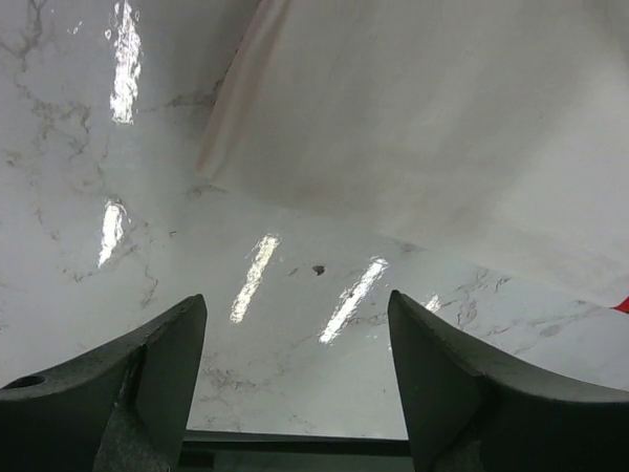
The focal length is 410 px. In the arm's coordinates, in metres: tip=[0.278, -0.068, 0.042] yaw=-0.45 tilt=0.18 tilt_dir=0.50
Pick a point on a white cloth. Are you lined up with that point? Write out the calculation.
White cloth: at (459, 126)
Spot straight below the gripper: (286, 242)
Offset right in the picture ≈ 0.062 m
Offset up in the picture ≈ 0.050 m
Picture right, in the arm's axes = (cos(yaw), sin(yaw)) = (cos(-0.45), sin(-0.45)) = (0.900, -0.435)
Picture up, in the arm's axes = (-sin(yaw), cos(yaw)) = (0.435, 0.900)
Move = offset right × picture right + offset up × picture up = 0.062 × (0.900, -0.435) + 0.050 × (0.435, 0.900) = (0.078, 0.018) m
New position = tip + move = (0.278, -0.068) + (0.078, 0.018) = (0.356, -0.050) m
Length of the move = √(0.078² + 0.018²) = 0.080 m
Lined up (within 0.02 m)? 0.080 ≥ 0.02, so no
